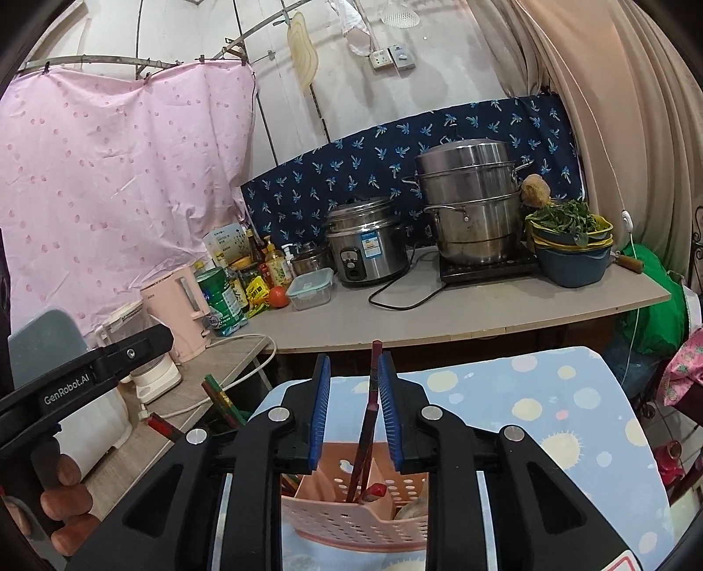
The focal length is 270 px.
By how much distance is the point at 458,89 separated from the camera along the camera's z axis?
0.81 m

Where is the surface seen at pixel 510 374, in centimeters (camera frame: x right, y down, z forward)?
(26.4, 13.3, 39.1)

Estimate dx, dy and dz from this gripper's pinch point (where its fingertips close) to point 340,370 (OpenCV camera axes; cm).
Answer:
(-3.3, 14.5, 51.1)

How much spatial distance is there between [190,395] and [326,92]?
4.016ft

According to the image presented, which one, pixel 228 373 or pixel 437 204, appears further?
pixel 437 204

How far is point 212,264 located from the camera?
1.04 m

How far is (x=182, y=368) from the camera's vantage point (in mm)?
616

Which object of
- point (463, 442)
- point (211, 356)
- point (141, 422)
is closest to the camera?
point (463, 442)

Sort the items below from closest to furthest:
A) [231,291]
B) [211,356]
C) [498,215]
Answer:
[498,215] → [211,356] → [231,291]

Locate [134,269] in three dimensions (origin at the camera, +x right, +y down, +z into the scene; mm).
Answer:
(-691, -80, 652)

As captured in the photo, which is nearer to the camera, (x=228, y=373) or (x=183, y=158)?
(x=228, y=373)

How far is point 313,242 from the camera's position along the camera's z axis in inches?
47.34

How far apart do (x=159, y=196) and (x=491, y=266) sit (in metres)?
1.09

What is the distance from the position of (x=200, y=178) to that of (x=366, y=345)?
928mm

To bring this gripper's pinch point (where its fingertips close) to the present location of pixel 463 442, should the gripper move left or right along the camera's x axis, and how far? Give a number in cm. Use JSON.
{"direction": "right", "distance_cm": 2.9}

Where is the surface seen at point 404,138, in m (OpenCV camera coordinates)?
(0.185, -0.575, 0.868)

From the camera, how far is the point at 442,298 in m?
0.65

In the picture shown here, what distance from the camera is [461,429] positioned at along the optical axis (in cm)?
6.7

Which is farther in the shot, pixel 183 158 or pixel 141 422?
pixel 183 158

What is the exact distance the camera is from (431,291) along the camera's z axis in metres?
0.70

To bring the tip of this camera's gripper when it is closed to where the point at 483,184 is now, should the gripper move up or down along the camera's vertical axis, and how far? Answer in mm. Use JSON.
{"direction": "up", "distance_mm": 301}

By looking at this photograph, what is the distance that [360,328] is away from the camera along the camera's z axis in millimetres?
629

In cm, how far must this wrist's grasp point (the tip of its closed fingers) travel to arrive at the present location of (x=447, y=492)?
8.5

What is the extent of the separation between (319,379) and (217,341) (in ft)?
2.46

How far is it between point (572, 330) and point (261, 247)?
1.15 metres

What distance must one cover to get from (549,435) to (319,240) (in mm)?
1107

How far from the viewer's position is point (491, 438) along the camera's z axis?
0.07 m
